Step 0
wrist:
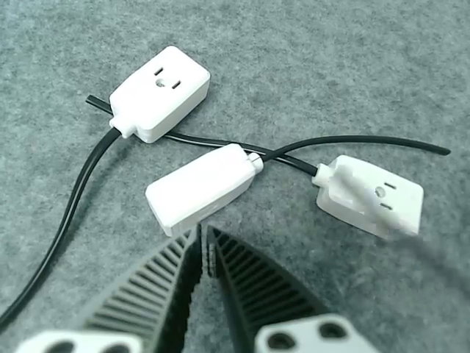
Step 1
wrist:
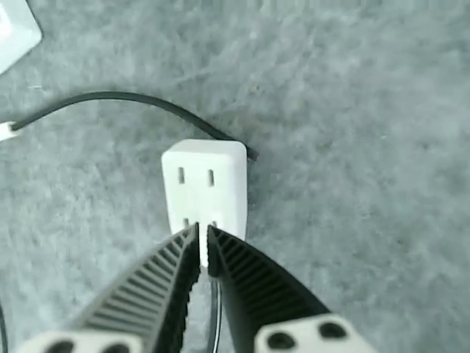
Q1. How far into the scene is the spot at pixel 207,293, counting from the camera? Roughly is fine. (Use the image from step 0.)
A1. The camera is 133 mm from the spot at pixel 207,293.

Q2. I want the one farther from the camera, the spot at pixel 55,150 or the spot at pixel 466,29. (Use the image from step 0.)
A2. Probably the spot at pixel 466,29.

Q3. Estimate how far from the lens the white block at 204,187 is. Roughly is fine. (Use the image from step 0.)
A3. Maybe 126 mm.

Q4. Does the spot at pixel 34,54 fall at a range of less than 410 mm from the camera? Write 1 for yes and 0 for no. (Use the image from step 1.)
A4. 1

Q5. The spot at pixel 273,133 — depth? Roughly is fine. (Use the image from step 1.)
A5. 150 mm or so.

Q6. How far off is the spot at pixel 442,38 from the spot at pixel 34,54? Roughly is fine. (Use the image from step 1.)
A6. Just about 186 mm.

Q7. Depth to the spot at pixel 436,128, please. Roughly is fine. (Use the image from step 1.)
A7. Around 136 mm.

